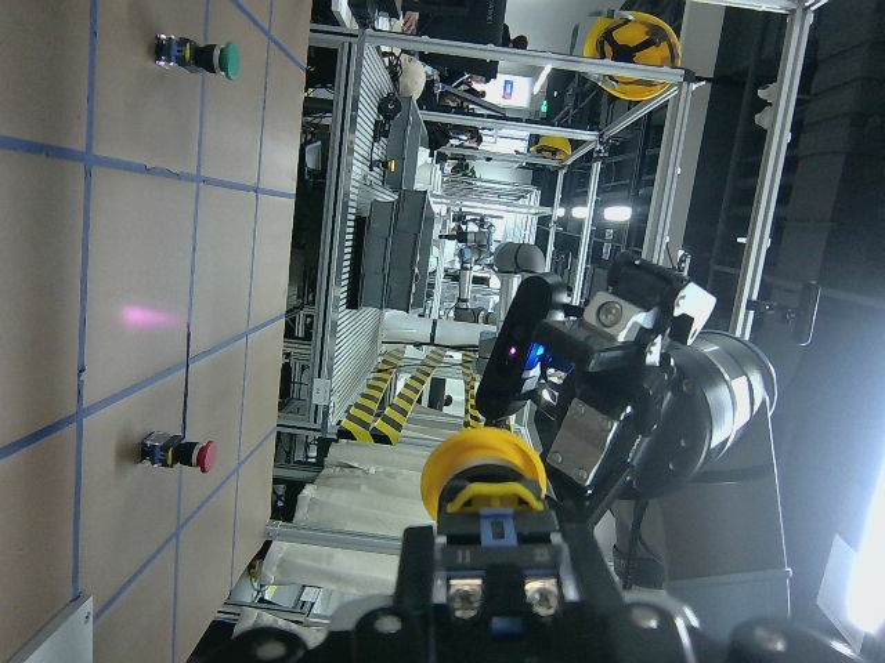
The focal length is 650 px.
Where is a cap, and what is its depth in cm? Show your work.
Pixel: (228, 61)
Edges: (229, 42), (229, 79)
Span in pixels = 79 - 42 = 37 px
Actual span: about 3.8 cm
Depth = focal length * actual span / span in pixels = 650 * 3.8 / 37 = 66.8 cm
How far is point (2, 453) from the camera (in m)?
0.500
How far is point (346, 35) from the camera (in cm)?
191.7
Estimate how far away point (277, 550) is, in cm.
186.3
